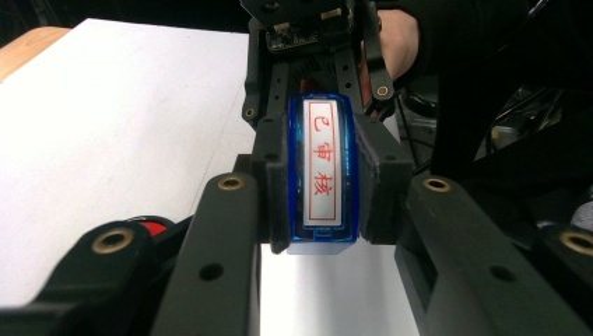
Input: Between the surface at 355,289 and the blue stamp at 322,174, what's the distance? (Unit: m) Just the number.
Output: 0.158
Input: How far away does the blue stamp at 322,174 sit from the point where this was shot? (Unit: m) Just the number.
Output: 0.104
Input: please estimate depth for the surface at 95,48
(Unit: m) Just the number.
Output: 0.449
